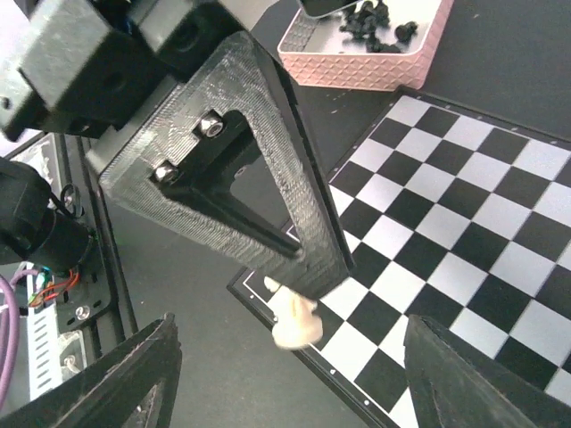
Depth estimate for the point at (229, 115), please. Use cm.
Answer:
Maybe 10.2 centimeters.
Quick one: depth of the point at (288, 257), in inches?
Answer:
4.4 inches, roughly.
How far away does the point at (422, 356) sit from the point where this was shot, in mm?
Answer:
Somewhere near 84 millimeters.
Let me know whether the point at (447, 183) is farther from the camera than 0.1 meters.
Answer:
Yes.
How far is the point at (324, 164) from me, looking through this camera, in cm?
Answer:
That's 37.7 centimeters.
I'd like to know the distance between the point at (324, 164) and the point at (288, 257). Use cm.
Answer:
Around 27.9 centimeters, point to point.
